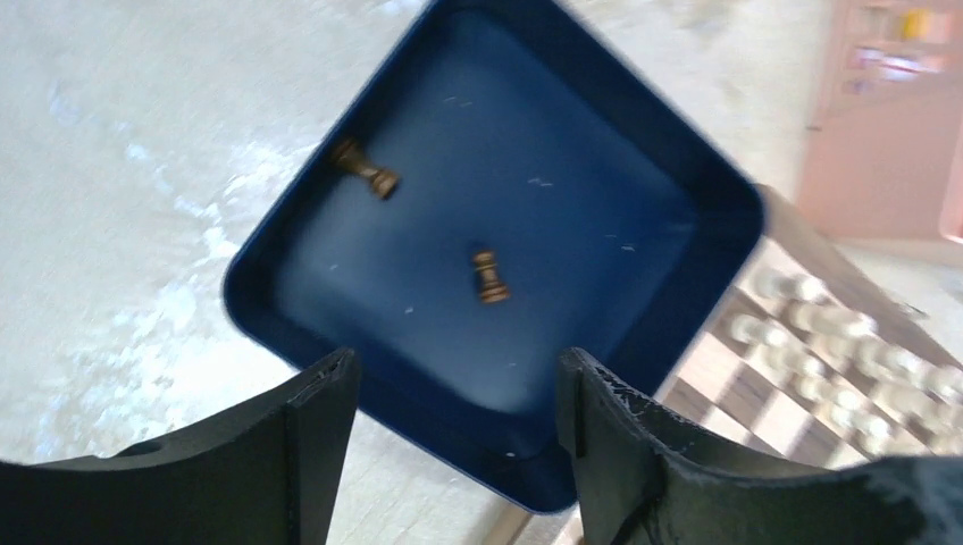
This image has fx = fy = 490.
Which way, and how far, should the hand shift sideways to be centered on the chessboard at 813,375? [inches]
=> right: 7.5 inches
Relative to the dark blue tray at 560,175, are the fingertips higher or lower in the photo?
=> lower
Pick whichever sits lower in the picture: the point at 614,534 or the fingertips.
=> the point at 614,534
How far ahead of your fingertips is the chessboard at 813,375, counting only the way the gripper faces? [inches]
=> about 2.4 inches
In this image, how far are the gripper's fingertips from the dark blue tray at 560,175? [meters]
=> about 0.146 meters
